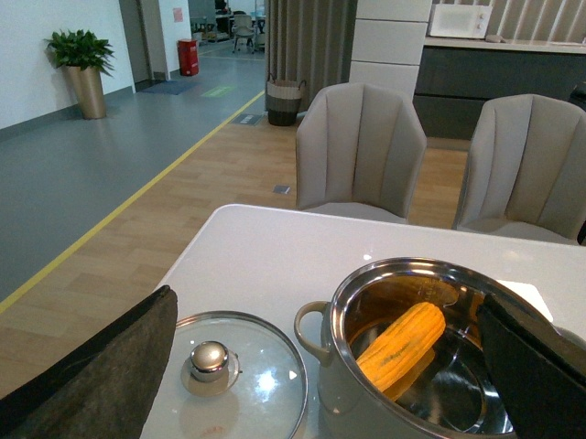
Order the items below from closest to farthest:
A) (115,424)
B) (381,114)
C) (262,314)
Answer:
(115,424) → (262,314) → (381,114)

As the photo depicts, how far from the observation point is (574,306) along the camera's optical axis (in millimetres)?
623

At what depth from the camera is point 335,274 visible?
675 millimetres

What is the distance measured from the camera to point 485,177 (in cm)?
130.4

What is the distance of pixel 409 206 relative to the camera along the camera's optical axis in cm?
142.0

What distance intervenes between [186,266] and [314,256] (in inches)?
9.66

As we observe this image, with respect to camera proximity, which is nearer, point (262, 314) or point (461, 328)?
point (461, 328)

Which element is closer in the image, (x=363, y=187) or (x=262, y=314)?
(x=262, y=314)

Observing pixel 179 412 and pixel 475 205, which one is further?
pixel 475 205

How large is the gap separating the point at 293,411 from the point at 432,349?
188 mm

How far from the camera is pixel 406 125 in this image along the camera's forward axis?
1297mm

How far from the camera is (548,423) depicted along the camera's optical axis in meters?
0.076

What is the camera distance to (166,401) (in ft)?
1.458

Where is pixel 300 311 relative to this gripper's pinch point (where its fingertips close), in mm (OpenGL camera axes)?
(1, -75, -303)

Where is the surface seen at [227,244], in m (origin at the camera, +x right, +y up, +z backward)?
(-0.131, -0.041, -0.747)

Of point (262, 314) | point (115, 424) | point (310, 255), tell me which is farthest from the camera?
point (310, 255)

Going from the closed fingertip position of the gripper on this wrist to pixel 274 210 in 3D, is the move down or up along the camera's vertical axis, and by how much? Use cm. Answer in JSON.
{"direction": "up", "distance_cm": 5.4}

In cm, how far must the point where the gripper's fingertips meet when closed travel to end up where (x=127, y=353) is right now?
5.1

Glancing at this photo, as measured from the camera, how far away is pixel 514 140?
1.271 metres

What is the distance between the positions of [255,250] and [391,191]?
86.1 centimetres

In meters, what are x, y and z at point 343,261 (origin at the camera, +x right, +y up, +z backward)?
(0.101, -0.071, -0.711)

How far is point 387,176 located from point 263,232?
31.58 inches

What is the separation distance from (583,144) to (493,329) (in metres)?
1.487

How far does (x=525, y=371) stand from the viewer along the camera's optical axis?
8.2 centimetres

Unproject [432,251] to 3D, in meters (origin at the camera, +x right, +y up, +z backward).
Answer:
(0.288, -0.054, -0.745)

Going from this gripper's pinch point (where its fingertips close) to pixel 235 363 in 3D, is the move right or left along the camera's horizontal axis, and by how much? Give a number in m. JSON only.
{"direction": "left", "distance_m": 0.077}

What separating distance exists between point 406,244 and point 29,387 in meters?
0.757
